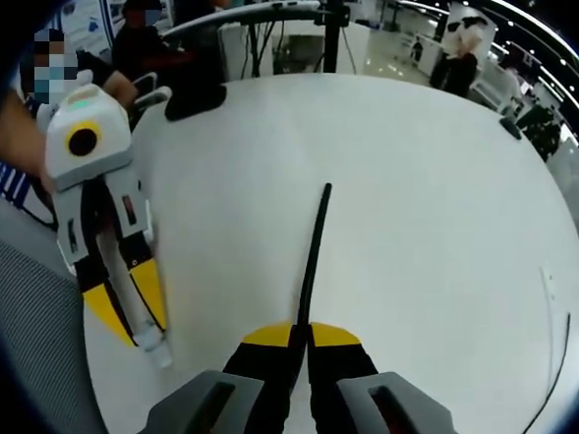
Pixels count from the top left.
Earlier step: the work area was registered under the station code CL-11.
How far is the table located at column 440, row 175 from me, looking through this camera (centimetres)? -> From the lens, the table located at column 440, row 175 is about 19.2 cm away.
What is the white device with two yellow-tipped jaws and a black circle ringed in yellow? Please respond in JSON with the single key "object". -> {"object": "gripper"}
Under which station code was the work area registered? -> The work area was registered under the station code CL-11.
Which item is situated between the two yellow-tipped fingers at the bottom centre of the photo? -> A thin black rod is between the two yellow-tipped fingers.
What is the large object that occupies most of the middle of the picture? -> A white table
